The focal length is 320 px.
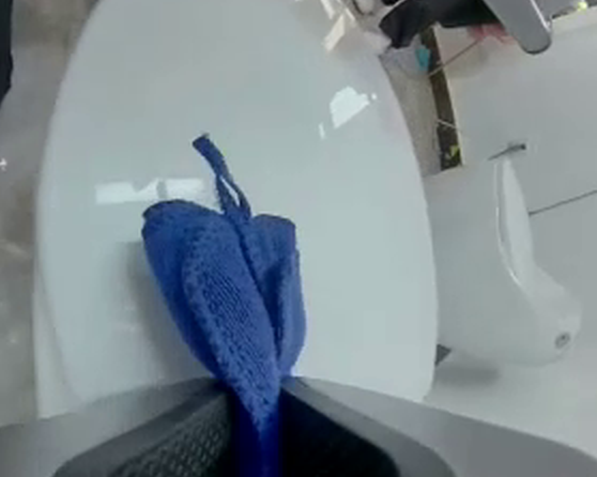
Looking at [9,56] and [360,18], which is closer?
[9,56]

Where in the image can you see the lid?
(219, 67)

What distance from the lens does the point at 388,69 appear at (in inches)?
52.42

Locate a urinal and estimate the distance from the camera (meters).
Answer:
(521, 281), 0.838 meters

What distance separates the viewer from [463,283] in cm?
93.0

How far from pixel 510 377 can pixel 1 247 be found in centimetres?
147.4

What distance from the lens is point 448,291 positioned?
96.3cm

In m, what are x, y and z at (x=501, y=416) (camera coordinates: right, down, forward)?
(0.608, 0.530, 0.840)

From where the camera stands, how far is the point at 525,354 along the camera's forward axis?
832 mm

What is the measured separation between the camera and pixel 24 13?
0.375 m

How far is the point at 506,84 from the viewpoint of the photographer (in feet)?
4.846

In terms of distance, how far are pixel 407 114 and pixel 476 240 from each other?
0.771m

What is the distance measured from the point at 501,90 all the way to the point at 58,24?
6.264ft

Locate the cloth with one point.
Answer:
(230, 302)

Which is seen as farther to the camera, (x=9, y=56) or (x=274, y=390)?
(x=9, y=56)

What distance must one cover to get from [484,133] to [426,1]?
5.374ft

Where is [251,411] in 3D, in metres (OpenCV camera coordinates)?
(-0.013, 0.053, 0.092)

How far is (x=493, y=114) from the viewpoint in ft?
5.042

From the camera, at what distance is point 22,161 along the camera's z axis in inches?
15.72
